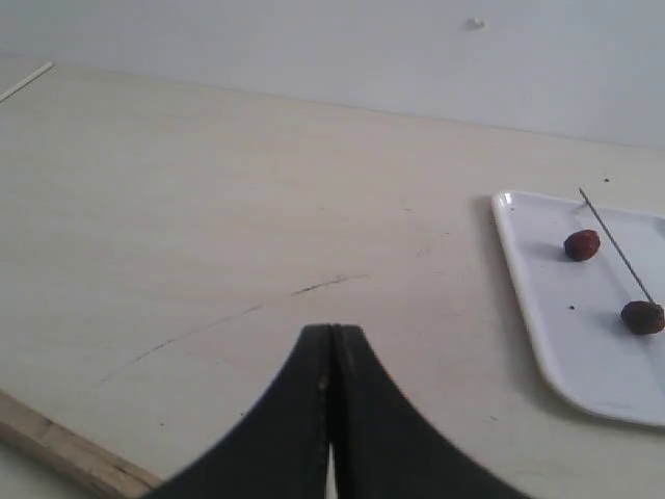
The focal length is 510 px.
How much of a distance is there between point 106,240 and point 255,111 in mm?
289

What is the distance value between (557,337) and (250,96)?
0.472 metres

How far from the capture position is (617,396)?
13.45 inches

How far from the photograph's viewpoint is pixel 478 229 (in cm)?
48.3

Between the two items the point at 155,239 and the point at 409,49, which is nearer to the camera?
the point at 155,239

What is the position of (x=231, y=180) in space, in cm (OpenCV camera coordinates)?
(-9.7, -4.4, 49.9)

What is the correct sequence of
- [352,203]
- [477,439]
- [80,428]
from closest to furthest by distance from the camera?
[80,428]
[477,439]
[352,203]

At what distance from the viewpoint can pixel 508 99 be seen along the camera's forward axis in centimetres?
66.5

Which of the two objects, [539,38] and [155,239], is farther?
[539,38]

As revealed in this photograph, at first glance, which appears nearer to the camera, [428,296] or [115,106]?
[428,296]

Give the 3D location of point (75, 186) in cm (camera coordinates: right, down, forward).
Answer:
(-22.6, -3.5, 45.7)

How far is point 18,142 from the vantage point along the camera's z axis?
504mm

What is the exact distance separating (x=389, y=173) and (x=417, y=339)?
234 mm

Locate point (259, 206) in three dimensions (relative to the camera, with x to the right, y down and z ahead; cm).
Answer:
(-6.6, -1.8, 46.9)

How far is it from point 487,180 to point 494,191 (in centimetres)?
2.4

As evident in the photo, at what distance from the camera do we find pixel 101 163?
0.493 meters

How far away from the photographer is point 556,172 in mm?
601

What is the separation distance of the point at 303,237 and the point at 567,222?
266 mm

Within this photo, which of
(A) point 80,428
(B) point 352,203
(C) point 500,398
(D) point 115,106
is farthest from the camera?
(D) point 115,106

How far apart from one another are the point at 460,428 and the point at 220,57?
1.738 feet

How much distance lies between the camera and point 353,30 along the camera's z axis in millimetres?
627

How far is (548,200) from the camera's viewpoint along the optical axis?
0.526m

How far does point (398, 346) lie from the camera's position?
0.353 metres
